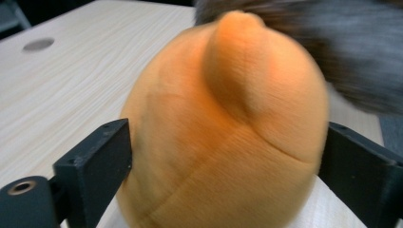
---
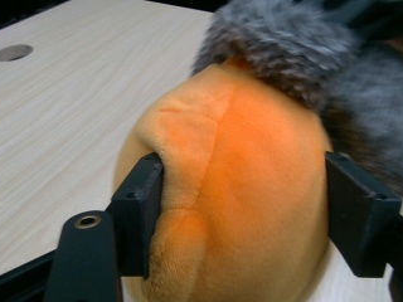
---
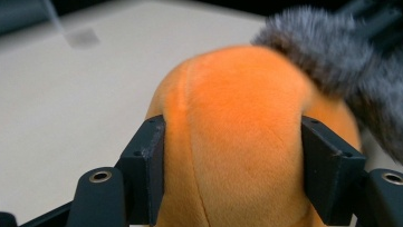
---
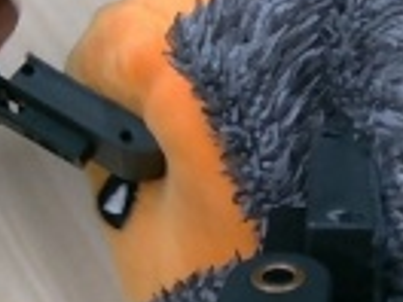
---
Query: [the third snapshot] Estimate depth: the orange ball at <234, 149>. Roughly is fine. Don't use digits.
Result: Eight centimetres.
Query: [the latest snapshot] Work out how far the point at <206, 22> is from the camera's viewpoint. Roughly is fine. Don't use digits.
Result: Thirteen centimetres.
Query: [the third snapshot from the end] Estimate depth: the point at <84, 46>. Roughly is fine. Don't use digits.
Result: Forty-one centimetres.
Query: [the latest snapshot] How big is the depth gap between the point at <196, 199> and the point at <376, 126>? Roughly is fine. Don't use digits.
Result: Four centimetres.
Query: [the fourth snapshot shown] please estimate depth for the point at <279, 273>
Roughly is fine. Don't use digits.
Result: Seven centimetres.
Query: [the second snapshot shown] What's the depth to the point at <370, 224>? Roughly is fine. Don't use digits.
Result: Seven centimetres.
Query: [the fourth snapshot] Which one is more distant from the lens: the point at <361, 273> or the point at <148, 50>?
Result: The point at <148, 50>.
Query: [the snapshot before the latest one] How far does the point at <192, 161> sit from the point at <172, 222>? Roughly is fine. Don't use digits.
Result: Two centimetres.
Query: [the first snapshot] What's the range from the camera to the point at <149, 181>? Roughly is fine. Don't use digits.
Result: Nine centimetres.
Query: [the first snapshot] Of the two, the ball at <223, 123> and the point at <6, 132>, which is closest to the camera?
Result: The ball at <223, 123>.
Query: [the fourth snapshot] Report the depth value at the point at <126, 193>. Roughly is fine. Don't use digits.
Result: Seventeen centimetres.
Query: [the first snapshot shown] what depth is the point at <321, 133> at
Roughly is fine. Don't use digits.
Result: Eight centimetres.
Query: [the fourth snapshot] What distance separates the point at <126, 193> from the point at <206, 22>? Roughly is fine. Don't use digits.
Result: Six centimetres.
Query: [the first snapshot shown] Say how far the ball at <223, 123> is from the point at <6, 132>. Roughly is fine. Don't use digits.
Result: Twenty-seven centimetres.
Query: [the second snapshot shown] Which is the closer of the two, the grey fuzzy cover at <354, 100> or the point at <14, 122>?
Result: The grey fuzzy cover at <354, 100>.
